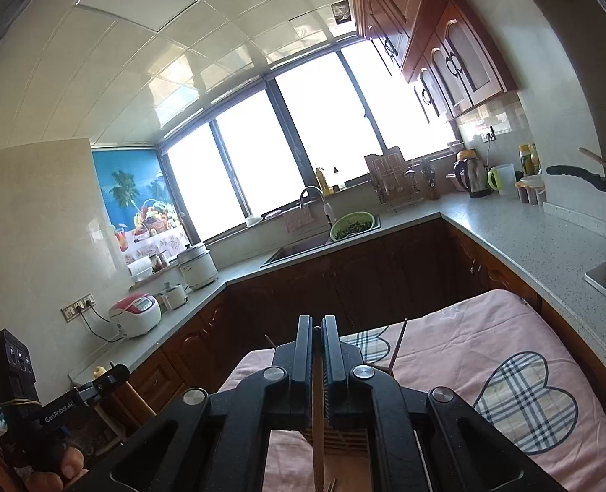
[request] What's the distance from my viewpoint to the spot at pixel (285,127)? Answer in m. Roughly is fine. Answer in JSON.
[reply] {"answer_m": 1.9}
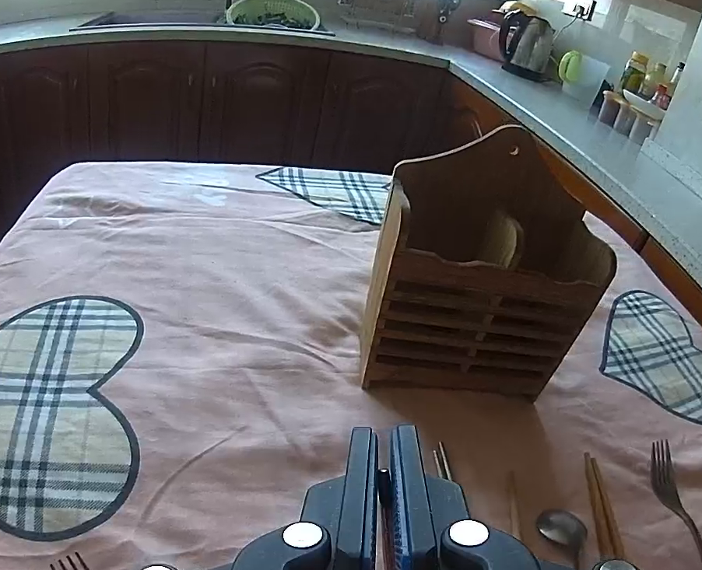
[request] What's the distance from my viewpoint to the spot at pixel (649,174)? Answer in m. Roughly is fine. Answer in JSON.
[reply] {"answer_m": 1.0}
